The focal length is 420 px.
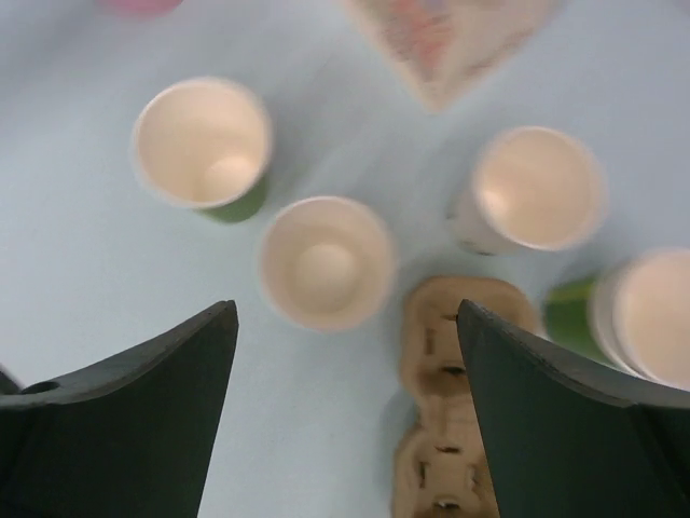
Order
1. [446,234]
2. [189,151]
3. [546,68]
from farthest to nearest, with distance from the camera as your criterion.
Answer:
[546,68], [446,234], [189,151]

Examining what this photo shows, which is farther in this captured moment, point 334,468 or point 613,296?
point 334,468

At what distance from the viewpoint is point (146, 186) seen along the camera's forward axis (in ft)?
1.225

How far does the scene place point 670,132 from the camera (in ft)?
1.355

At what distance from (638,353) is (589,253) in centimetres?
15.2

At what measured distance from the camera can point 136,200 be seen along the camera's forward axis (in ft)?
1.214

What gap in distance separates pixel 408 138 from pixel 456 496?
31.2cm

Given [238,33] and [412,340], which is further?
[238,33]

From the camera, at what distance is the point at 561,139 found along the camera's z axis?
292mm

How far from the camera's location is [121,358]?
0.304 ft

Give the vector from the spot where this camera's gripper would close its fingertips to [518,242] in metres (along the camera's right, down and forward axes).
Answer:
(0.116, -0.030, 0.138)

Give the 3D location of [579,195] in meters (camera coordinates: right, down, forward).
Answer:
(0.171, -0.049, 0.312)

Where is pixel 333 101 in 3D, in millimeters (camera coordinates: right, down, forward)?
(-15, -150, 395)

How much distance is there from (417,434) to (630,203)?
298 millimetres

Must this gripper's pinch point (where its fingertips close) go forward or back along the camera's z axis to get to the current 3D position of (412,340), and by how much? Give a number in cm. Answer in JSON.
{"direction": "forward", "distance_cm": 16.4}

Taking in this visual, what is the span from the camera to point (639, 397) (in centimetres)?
6.7

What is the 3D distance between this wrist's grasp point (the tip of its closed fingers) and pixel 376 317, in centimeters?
22.4

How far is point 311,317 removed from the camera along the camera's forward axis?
0.893 ft

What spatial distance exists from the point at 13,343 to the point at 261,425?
8.56 inches

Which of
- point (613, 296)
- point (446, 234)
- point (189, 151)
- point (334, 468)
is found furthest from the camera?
point (446, 234)

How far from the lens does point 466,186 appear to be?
1.251 ft

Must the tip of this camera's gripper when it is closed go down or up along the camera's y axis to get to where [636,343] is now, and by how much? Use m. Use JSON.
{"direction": "down", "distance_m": 0.034}

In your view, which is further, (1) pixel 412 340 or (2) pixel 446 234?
(2) pixel 446 234

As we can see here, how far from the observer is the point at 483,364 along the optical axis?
0.395 feet

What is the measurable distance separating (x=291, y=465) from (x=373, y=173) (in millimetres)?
263

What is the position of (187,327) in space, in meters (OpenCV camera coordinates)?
(-0.044, 0.018, 0.114)

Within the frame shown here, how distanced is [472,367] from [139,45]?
42.2cm
